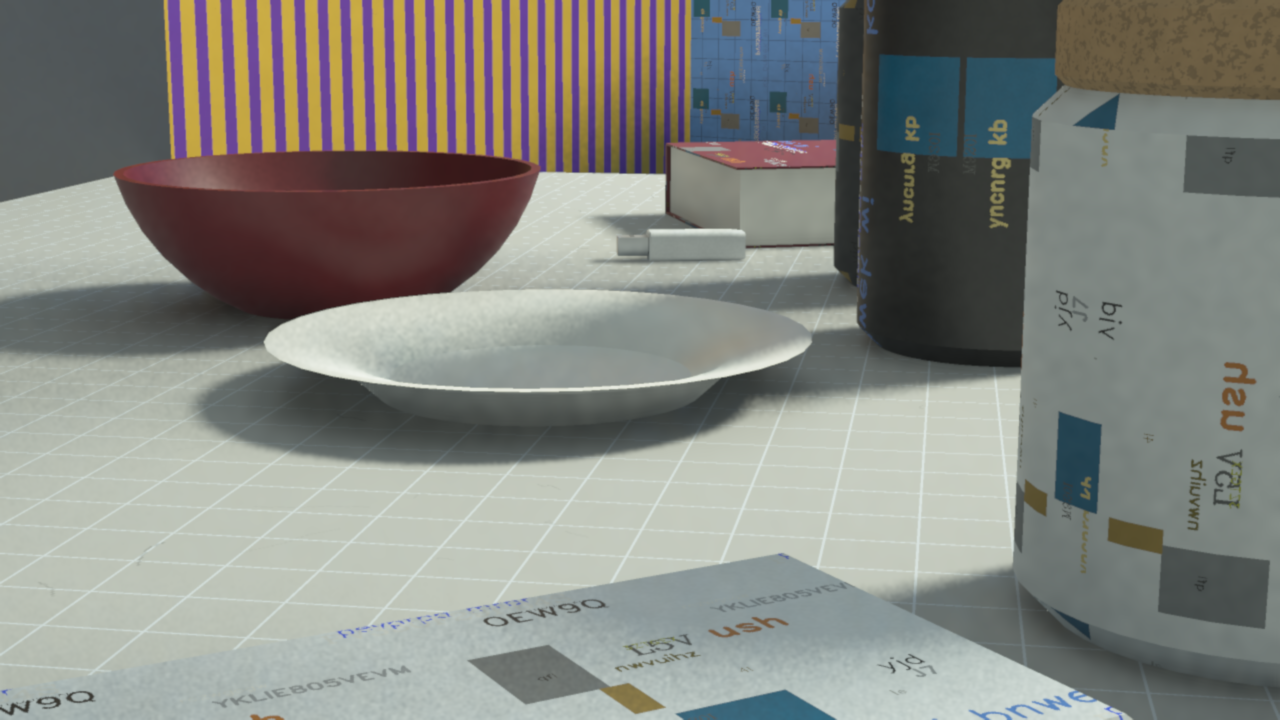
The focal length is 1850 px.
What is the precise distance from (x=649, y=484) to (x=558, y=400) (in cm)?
5.0

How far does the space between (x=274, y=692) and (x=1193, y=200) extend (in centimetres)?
14.8

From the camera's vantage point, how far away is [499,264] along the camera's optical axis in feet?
2.319

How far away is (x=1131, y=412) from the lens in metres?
0.282

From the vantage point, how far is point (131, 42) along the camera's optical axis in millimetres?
1040

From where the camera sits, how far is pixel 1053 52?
49.6 cm

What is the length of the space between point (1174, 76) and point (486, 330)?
0.288 m

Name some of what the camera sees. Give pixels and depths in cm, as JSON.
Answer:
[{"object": "plug", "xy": [684, 245], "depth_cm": 71.3}, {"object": "plate", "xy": [538, 352], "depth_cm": 51.8}]

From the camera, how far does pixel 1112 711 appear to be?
20.9 cm

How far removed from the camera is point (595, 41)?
161.89 inches

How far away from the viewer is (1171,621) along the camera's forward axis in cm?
28.2

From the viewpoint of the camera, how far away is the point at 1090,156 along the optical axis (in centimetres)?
28.3

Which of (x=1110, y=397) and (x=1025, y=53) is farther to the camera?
(x=1025, y=53)

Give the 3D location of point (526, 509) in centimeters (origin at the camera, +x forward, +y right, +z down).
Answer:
(37.8, -2.3, 3.0)

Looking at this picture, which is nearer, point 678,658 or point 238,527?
point 678,658

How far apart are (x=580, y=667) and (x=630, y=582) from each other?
0.033 m

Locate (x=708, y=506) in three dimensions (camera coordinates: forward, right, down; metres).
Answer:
(0.381, 0.014, 0.030)

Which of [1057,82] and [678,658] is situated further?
[1057,82]
